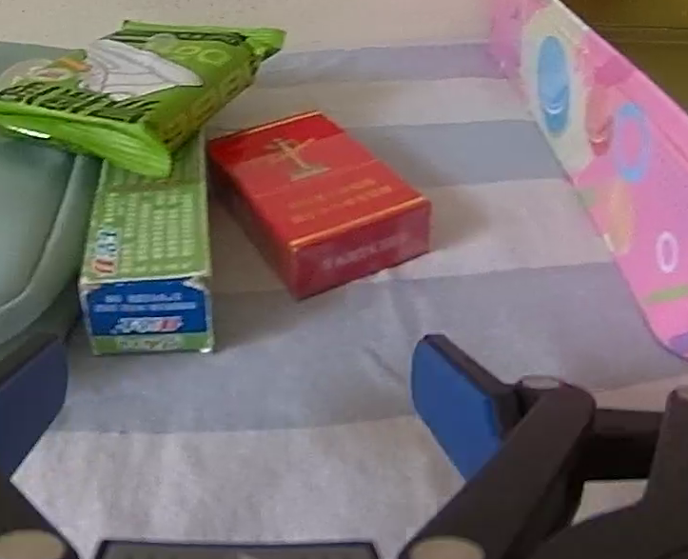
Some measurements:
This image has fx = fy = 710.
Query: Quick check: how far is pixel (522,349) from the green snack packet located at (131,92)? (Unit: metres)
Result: 0.172 m
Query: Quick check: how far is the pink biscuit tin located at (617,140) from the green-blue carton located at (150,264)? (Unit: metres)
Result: 0.175 m
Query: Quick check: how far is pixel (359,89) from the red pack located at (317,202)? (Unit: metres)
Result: 0.160 m
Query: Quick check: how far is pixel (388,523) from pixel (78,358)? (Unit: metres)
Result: 0.115 m
